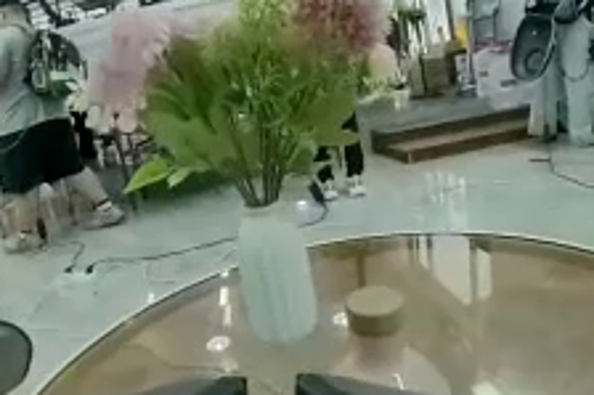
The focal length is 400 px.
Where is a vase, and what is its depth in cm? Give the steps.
Position in the image: (274, 274)
Edges: (243, 279), (311, 268)
Size in the image = √((311 − 243)² + (279 − 268)²) = 69 px
Physical size ≈ 5.8 cm
Depth = focal length × physical size ÷ size in the image = 400 × 5.8 ÷ 69 = 33.6 cm
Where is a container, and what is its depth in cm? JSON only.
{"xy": [372, 311], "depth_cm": 18.4}
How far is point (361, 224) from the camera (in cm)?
181.2
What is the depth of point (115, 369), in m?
0.374
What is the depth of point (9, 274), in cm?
200.8
